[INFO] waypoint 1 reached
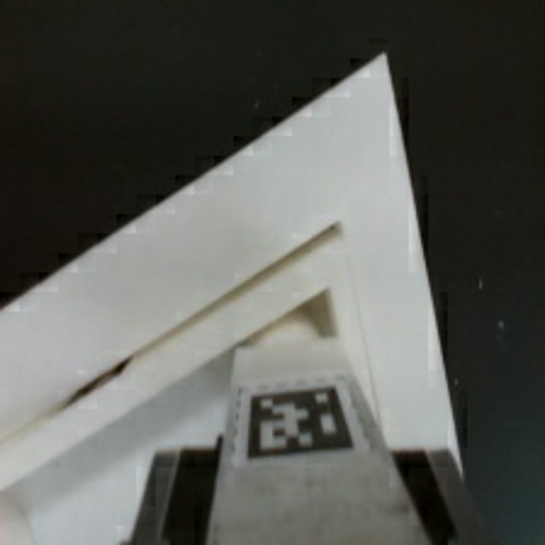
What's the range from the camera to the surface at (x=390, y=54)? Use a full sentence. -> Looking through the camera, the surface at (x=390, y=54) is about 0.133 metres away.
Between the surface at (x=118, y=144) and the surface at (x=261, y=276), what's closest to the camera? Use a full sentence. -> From the camera's viewpoint, the closer of the surface at (x=118, y=144) and the surface at (x=261, y=276) is the surface at (x=261, y=276).
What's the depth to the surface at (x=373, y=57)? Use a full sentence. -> Measured from the camera, the surface at (x=373, y=57) is 0.133 metres away.
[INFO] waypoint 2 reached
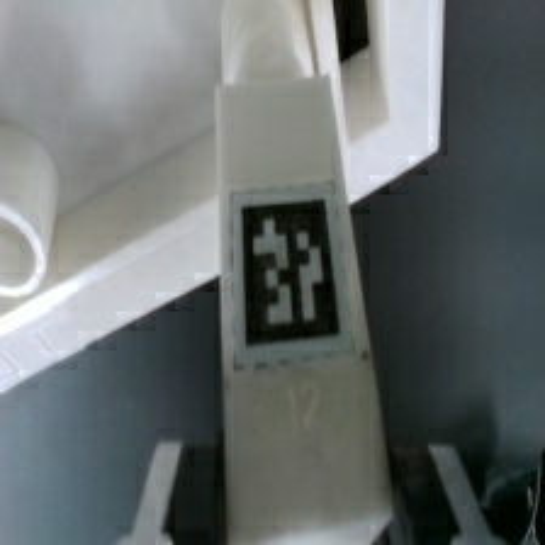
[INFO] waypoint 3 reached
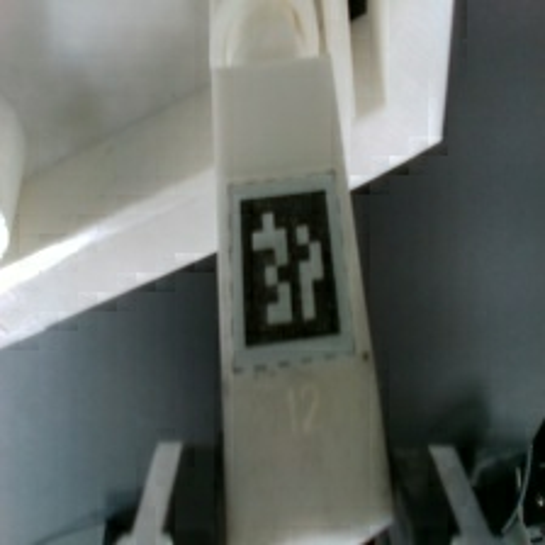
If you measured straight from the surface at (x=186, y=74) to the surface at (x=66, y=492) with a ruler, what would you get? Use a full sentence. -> Between the surface at (x=186, y=74) and the surface at (x=66, y=492), the distance is 0.295 metres.
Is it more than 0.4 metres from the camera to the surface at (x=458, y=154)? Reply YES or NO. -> NO.
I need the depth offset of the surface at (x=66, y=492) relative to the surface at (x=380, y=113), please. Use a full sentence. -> The surface at (x=66, y=492) is farther from the camera than the surface at (x=380, y=113) by 0.211 metres.
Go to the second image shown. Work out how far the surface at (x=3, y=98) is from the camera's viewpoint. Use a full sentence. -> The surface at (x=3, y=98) appears at a camera distance of 0.150 metres.
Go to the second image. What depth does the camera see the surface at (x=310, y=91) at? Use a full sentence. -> The range from the camera to the surface at (x=310, y=91) is 0.096 metres.
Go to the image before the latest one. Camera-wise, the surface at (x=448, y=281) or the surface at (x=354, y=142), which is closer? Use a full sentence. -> Of the two, the surface at (x=448, y=281) and the surface at (x=354, y=142), the one nearest the camera is the surface at (x=354, y=142).
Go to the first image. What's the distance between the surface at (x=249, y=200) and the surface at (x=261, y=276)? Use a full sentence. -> The segment joining the surface at (x=249, y=200) and the surface at (x=261, y=276) has a length of 0.013 metres.
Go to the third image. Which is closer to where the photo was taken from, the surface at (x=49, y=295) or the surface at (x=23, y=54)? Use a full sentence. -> Between the surface at (x=49, y=295) and the surface at (x=23, y=54), the one closer to the camera is the surface at (x=23, y=54).
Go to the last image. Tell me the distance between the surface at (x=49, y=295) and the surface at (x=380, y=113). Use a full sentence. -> The straight-line distance between the surface at (x=49, y=295) and the surface at (x=380, y=113) is 0.138 metres.
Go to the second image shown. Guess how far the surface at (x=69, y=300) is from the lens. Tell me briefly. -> The surface at (x=69, y=300) is at a depth of 0.170 metres.
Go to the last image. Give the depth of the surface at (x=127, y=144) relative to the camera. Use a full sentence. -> The surface at (x=127, y=144) lies at roughly 0.152 metres from the camera.
